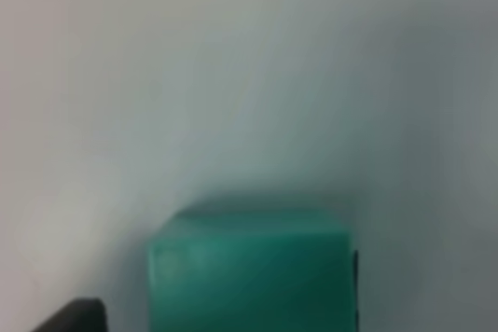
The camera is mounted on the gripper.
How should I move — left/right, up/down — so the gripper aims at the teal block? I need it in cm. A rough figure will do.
1 to the left, 1 up
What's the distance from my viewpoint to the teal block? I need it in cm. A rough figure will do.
11
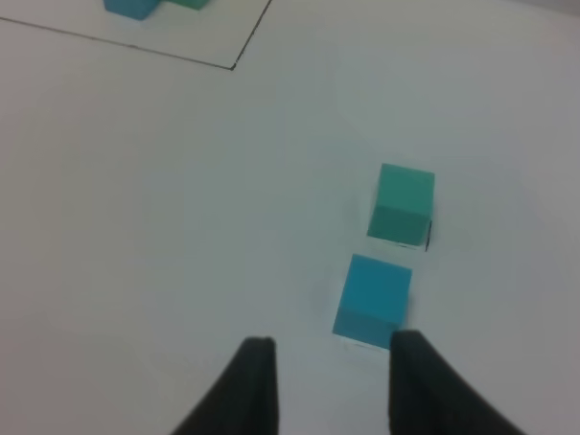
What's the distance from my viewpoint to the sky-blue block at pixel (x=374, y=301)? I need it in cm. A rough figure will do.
35
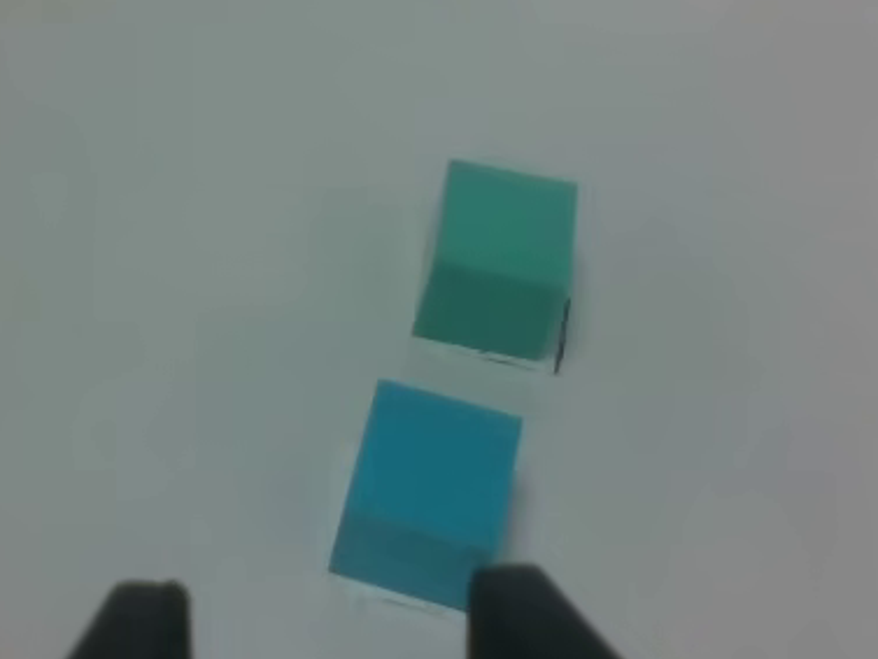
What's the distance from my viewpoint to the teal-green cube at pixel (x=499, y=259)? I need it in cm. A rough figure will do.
40
